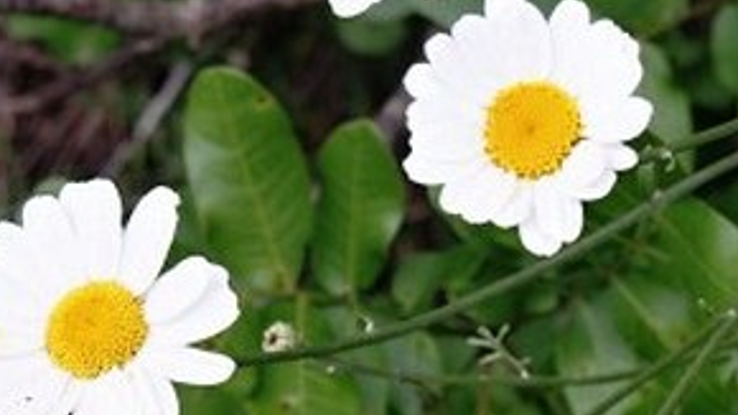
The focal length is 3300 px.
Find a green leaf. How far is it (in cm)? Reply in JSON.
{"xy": [248, 179], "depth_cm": 46.5}
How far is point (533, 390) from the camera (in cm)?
48.0
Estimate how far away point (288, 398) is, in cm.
45.3
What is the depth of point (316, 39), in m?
0.592
